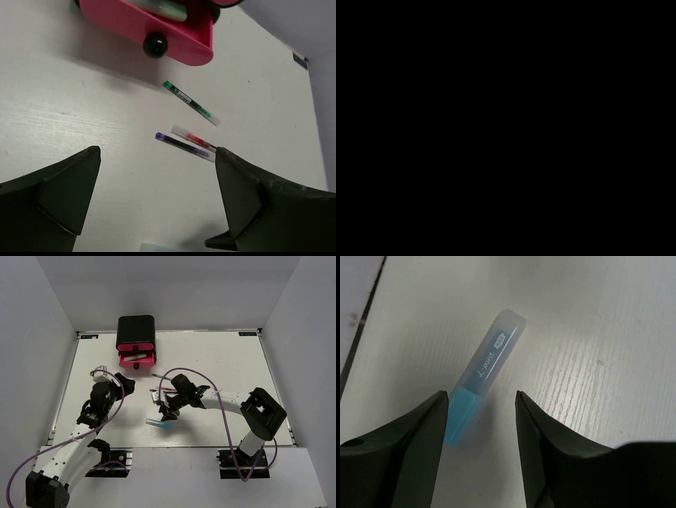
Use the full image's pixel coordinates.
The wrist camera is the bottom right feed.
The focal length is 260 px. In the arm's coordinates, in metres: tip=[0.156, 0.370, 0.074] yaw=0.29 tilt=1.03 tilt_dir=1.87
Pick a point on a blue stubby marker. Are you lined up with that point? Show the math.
Blue stubby marker: at (485, 369)
Going straight down, the gripper lands at: (485, 399)
Offset right in the picture ≈ 0.000 m
Offset up in the picture ≈ 0.023 m
Picture right, in the arm's axes = (cos(yaw), sin(yaw)) = (cos(0.29), sin(0.29)) = (0.958, 0.286)
Picture up, in the arm's axes = (-sin(yaw), cos(yaw)) = (-0.286, 0.958)
Move = offset right × picture right + offset up × picture up = 0.000 × (0.958, 0.286) + 0.023 × (-0.286, 0.958) = (-0.007, 0.022) m
Goal = tip + move = (0.156, 0.370) + (-0.007, 0.022) = (0.149, 0.392) m
Length of the move = √((-0.007)² + 0.022²) = 0.023 m
Lined up (within 0.02 m)? 0.023 ≥ 0.02, so no
